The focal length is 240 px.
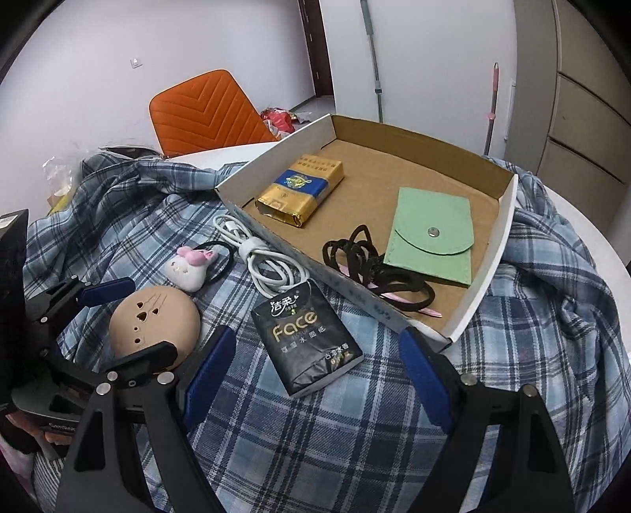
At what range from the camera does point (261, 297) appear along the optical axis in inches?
7.23

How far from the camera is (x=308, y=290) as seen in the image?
0.511 ft

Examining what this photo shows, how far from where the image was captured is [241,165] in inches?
12.60

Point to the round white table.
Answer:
[568, 213]

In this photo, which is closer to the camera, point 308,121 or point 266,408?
point 266,408

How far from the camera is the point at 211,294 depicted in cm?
19.2

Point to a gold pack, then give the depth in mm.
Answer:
(302,190), 225 mm

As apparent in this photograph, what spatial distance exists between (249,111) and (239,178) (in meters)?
0.754

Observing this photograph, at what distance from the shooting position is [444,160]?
0.212m

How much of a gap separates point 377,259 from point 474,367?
10.2cm

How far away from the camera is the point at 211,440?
0.381ft

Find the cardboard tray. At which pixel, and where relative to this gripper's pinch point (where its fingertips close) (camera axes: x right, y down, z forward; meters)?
(509, 221), offset (0.140, -0.067, 0.003)

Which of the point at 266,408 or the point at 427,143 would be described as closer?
the point at 266,408

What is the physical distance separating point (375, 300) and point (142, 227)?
290 millimetres

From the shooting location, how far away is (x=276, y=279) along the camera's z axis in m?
0.194

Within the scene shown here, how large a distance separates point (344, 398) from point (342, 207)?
6.52 inches

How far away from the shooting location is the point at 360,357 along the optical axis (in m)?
0.129

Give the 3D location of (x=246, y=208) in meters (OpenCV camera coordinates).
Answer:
(-0.074, -0.061, 0.253)

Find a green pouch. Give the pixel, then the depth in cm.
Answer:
[432,235], 17.6 cm

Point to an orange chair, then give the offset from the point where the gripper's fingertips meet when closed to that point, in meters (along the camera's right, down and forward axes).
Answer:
[207,113], offset (-0.392, -0.587, 0.567)

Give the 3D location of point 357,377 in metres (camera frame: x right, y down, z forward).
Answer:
(0.026, 0.070, 0.137)

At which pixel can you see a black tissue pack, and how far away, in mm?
[308,341], 133 mm

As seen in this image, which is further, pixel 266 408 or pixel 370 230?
pixel 370 230
